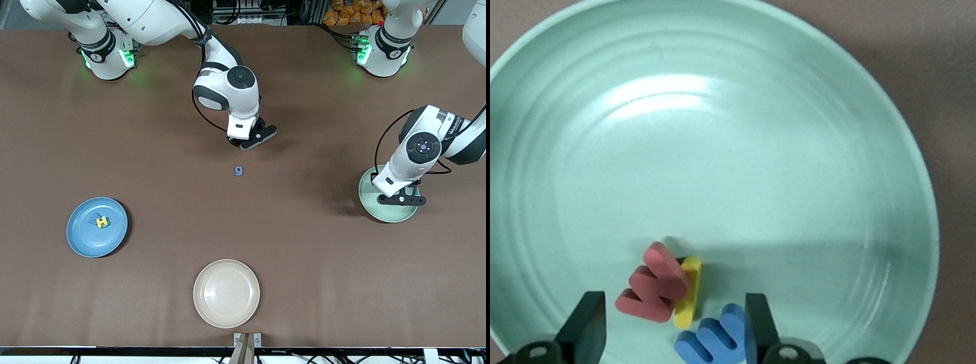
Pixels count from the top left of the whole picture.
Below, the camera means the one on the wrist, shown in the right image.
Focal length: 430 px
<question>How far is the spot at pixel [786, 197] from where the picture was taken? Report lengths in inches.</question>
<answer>About 7.2in</answer>
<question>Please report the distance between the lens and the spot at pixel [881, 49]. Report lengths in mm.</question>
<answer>About 165mm</answer>
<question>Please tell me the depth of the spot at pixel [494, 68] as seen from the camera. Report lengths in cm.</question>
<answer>About 15.7cm</answer>
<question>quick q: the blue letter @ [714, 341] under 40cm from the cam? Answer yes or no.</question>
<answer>Yes</answer>
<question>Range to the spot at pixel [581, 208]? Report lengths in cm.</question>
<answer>About 19.5cm</answer>
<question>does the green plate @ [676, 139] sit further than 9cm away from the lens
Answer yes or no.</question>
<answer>Yes</answer>
